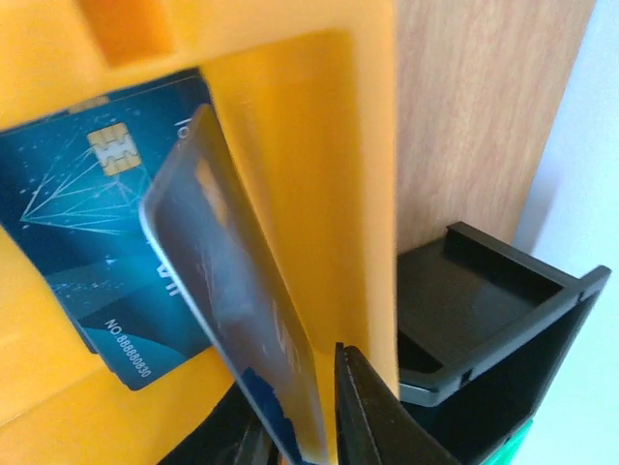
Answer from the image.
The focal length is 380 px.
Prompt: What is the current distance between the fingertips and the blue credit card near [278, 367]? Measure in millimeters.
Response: About 19 millimeters.

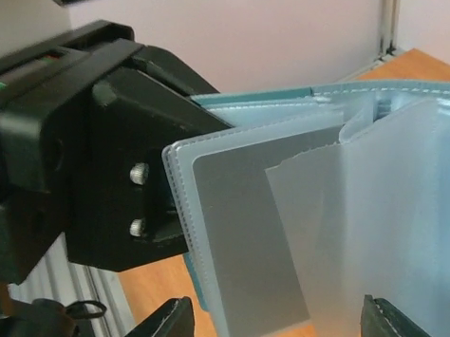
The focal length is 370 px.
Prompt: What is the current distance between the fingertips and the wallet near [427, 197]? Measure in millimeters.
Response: About 59 millimeters.

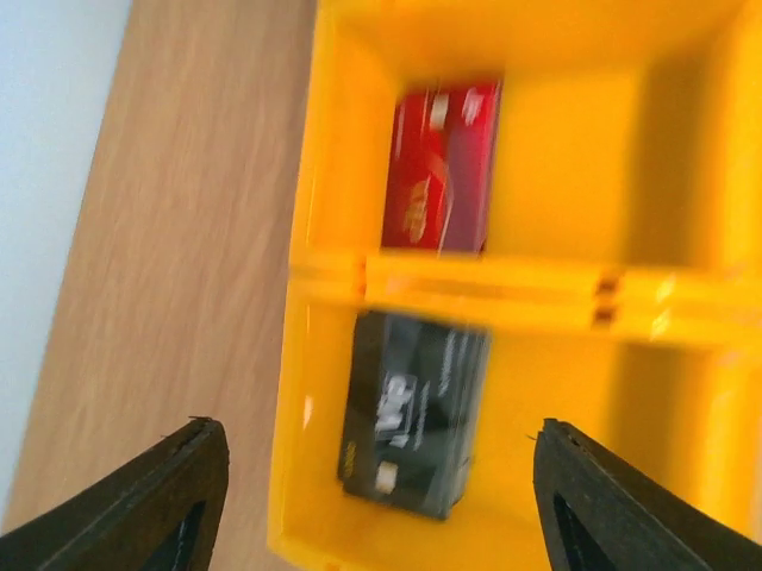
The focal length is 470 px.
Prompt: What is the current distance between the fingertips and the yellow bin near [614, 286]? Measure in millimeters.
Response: About 93 millimeters.

